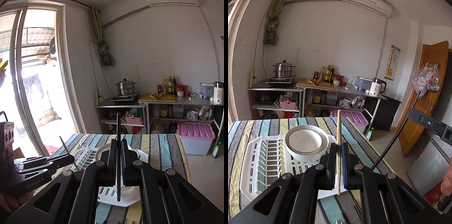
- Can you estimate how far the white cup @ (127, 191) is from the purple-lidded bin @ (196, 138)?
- Approx. 1.15 m
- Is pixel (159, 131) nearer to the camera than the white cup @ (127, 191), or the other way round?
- The white cup @ (127, 191)
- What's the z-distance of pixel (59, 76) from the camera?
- Approx. 1.25 m
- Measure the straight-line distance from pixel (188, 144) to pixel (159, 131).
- Approx. 0.48 m
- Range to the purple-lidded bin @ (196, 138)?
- Approx. 0.92 m
